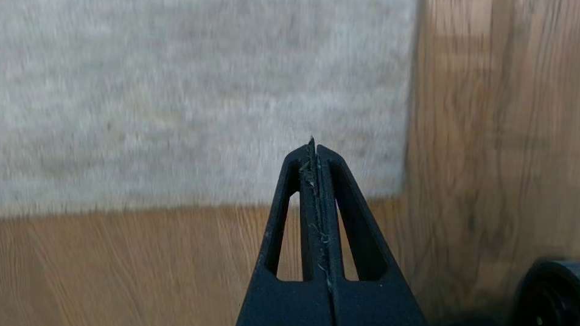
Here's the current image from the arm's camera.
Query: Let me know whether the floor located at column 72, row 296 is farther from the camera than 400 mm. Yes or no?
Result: Yes
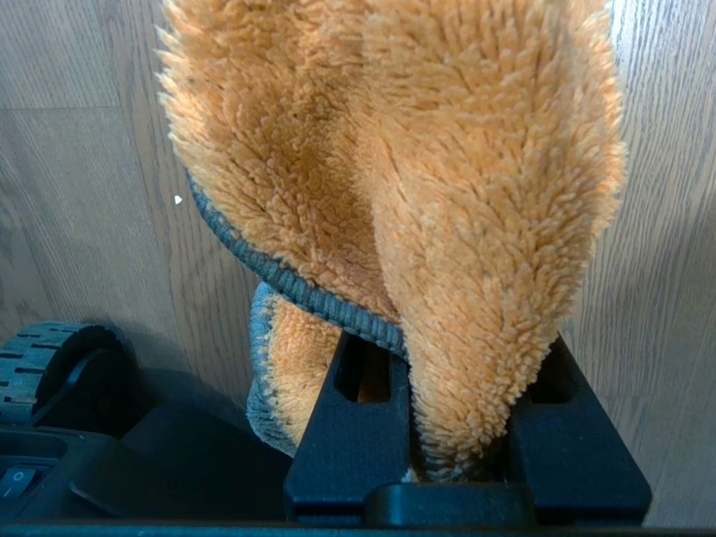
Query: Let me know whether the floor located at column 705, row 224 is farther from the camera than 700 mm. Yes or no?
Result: No
